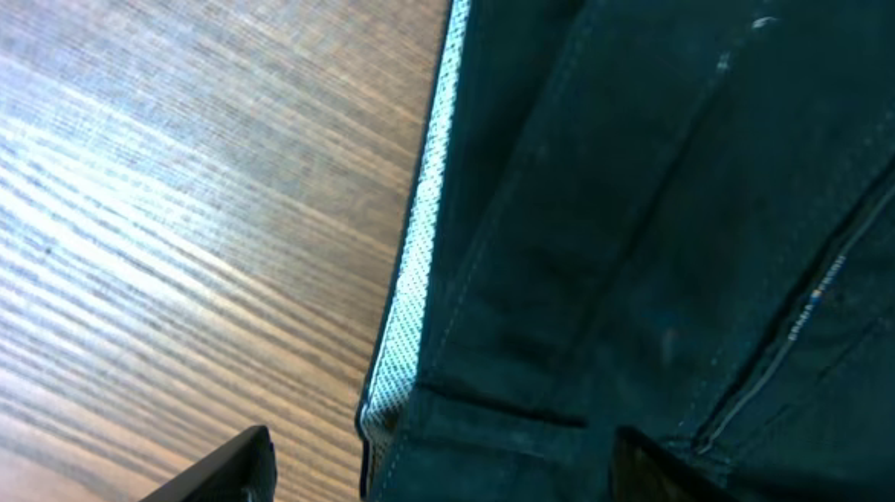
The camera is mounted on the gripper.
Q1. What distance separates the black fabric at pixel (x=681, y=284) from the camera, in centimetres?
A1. Estimated at 14.4 cm.

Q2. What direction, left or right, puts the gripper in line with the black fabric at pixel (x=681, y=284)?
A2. right

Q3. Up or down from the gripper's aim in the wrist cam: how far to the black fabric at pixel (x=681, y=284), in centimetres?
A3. Nudge it 0.6 cm up.

